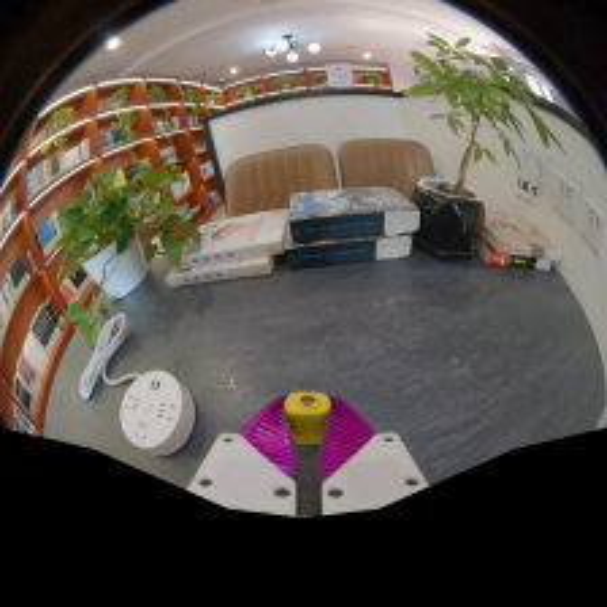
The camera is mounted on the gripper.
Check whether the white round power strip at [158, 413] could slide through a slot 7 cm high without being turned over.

yes

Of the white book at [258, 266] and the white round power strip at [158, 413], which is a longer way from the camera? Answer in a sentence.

Of the white book at [258, 266] and the white round power strip at [158, 413], the camera is farther from the white book.

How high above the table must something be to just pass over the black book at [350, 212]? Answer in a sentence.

Measured up from the table, the highest point of the black book at [350, 212] is at 9 cm.

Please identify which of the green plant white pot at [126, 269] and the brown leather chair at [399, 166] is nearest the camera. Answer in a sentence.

Of the green plant white pot at [126, 269] and the brown leather chair at [399, 166], the shallower in depth is the green plant white pot.

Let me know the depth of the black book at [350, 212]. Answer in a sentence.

In camera coordinates, the black book at [350, 212] has a depth of 33 cm.

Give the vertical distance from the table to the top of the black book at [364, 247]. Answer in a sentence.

The top of the black book at [364, 247] is 4 cm above the table.

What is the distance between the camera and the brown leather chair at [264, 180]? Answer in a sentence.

The depth of the brown leather chair at [264, 180] is 77 cm.

